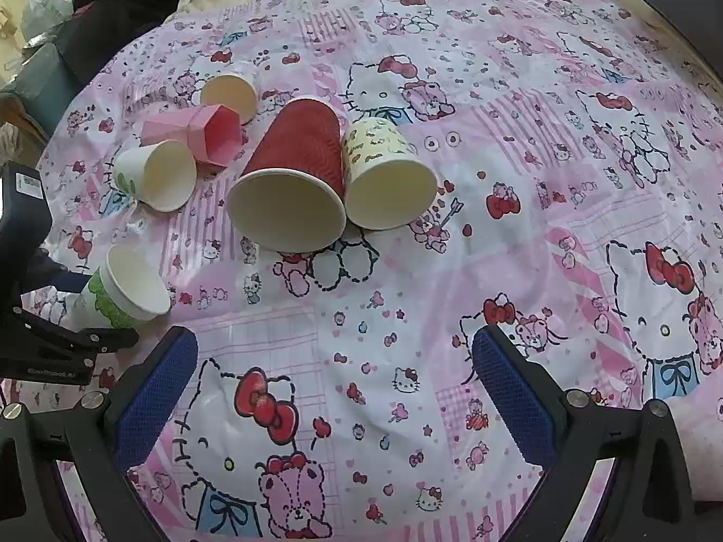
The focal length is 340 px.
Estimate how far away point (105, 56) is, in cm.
58.3
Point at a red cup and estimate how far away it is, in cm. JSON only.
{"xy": [286, 204], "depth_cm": 22.8}
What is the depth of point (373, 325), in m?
0.22
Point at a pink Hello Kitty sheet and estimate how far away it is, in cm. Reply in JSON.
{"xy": [334, 437], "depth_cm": 18.3}
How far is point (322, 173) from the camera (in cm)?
21.7
